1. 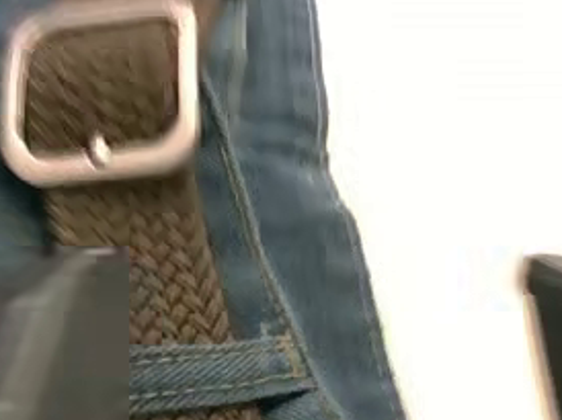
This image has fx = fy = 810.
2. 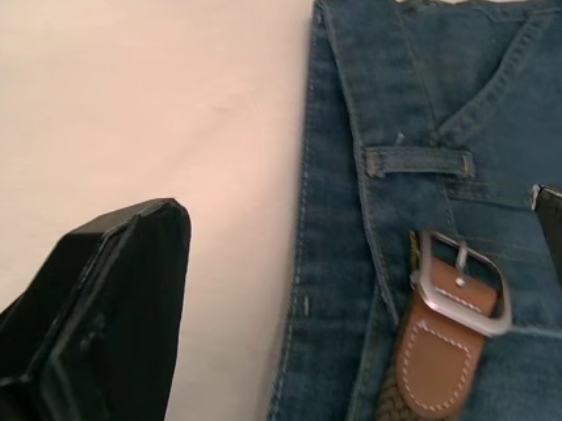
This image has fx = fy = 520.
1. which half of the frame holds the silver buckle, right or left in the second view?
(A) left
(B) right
B
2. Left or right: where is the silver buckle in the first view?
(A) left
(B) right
A
